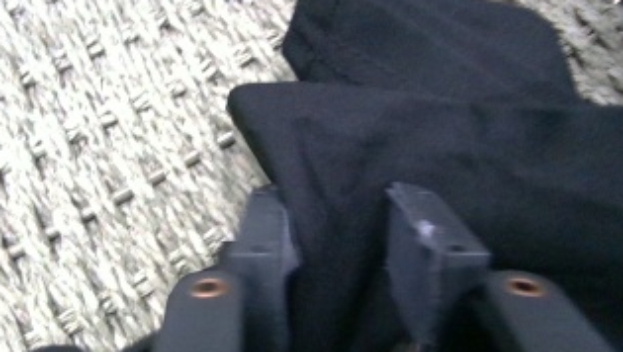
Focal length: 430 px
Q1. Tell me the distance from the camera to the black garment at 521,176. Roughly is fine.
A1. 10 centimetres

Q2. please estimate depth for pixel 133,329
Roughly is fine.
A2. 11 centimetres

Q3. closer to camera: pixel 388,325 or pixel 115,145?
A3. pixel 388,325

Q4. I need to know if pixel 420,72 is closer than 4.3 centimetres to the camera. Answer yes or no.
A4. no

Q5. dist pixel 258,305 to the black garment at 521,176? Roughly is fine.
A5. 7 centimetres

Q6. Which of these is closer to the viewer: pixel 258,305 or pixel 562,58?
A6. pixel 258,305

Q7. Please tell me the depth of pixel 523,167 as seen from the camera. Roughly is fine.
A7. 10 centimetres

